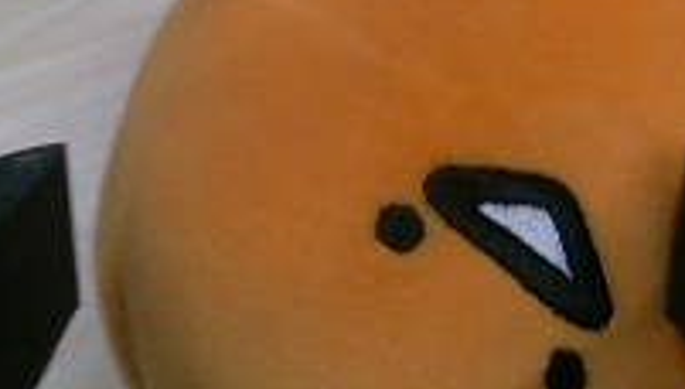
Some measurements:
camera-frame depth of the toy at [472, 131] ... 9.3 cm
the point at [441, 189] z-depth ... 9.1 cm
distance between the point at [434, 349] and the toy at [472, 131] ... 2.7 cm
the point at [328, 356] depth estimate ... 8.5 cm
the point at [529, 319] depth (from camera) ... 9.0 cm
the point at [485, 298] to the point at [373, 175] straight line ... 2.0 cm
